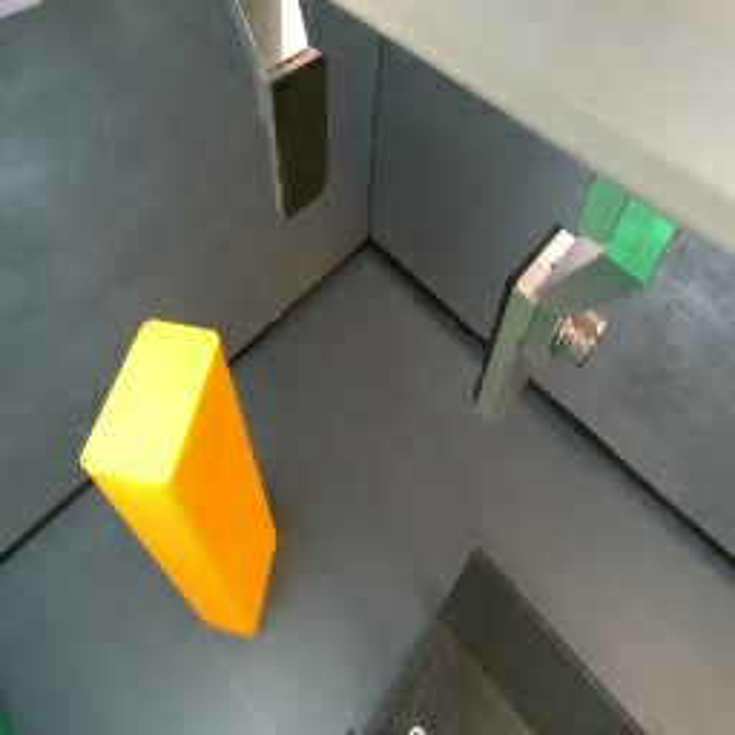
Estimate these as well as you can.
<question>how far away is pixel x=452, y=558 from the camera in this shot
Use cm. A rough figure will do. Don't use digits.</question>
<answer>twenty-eight centimetres</answer>
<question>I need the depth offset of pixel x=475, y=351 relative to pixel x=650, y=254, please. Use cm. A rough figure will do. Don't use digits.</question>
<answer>twenty-seven centimetres</answer>
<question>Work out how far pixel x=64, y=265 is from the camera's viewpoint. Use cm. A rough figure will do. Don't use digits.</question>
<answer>twenty-nine centimetres</answer>
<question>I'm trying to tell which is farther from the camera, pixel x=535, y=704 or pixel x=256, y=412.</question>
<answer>pixel x=256, y=412</answer>
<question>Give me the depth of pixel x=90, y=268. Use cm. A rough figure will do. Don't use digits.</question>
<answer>thirty centimetres</answer>
